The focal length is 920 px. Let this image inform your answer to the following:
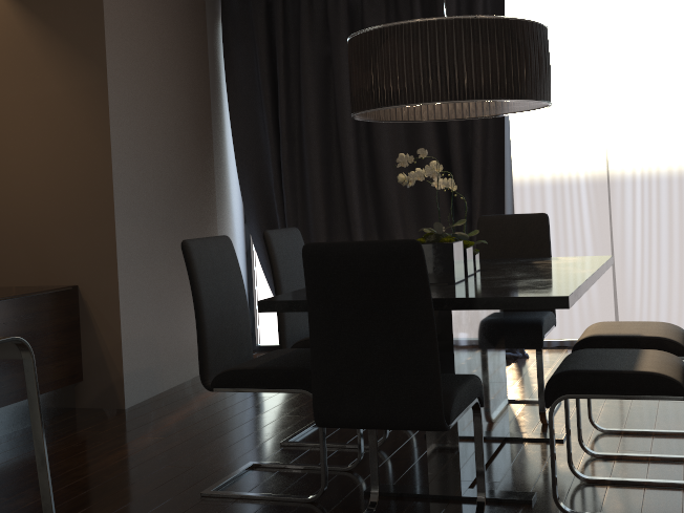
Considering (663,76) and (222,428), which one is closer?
(222,428)

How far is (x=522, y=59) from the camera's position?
3313 mm

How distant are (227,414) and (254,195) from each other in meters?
2.17

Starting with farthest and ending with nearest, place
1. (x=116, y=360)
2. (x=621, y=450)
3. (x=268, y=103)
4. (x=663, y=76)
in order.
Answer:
(x=268, y=103)
(x=663, y=76)
(x=116, y=360)
(x=621, y=450)

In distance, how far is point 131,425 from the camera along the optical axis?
4.79m

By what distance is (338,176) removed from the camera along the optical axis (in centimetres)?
642

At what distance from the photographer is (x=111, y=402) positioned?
5.22 metres

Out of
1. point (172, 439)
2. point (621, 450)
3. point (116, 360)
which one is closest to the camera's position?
point (621, 450)

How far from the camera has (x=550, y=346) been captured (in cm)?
625

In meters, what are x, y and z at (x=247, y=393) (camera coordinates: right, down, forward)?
(-0.54, 0.78, 5.39)

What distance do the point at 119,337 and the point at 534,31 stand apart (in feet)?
9.63

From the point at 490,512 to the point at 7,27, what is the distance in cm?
387

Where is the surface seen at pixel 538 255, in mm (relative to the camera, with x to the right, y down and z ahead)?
(996, -6, 4632)

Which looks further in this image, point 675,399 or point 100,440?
point 100,440

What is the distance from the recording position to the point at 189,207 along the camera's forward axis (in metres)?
6.00

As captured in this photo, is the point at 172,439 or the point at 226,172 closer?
the point at 172,439

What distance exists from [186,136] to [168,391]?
1619mm

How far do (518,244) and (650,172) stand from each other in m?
1.81

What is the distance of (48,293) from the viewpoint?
16.4ft

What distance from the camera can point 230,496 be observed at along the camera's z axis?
11.5 feet

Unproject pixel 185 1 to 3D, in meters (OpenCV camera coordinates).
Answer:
(-1.02, -1.67, 6.01)

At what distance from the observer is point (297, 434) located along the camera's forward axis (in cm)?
432

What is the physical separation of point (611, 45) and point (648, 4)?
1.18 feet
